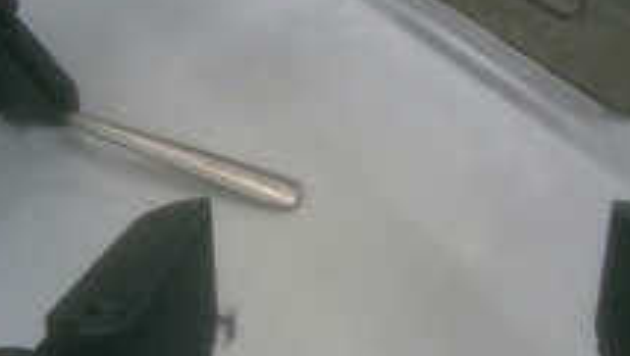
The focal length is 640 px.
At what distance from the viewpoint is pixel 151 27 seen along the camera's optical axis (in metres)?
0.312

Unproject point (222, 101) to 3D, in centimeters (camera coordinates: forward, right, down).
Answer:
(27.9, -3.9, -3.3)

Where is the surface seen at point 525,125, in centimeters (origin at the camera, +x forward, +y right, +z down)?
(25.1, 8.4, -2.1)

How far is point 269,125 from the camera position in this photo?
269 millimetres

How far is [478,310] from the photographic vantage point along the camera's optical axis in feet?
0.693

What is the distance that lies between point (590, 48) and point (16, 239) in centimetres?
23.1

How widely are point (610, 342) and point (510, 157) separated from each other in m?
0.156

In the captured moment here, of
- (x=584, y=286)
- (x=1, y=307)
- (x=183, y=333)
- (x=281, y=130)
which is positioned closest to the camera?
(x=183, y=333)

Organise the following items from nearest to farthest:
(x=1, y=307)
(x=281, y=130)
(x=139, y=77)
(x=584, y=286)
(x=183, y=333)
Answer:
(x=183, y=333), (x=584, y=286), (x=1, y=307), (x=281, y=130), (x=139, y=77)

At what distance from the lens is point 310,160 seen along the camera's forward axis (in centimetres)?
25.6

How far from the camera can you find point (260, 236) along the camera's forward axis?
0.239 m

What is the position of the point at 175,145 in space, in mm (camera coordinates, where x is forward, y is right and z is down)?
(263, -56, -13)

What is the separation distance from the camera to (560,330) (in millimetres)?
204

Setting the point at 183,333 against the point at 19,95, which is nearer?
the point at 183,333

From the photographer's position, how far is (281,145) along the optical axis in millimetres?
262

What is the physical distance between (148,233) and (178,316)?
1.3cm

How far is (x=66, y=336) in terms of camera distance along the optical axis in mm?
67

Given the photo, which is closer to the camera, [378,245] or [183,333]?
[183,333]

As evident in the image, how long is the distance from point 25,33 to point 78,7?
80mm

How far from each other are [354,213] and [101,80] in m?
0.137

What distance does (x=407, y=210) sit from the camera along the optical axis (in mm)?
237

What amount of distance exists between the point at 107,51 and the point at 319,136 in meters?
0.116

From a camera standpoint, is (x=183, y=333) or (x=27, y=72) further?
(x=27, y=72)
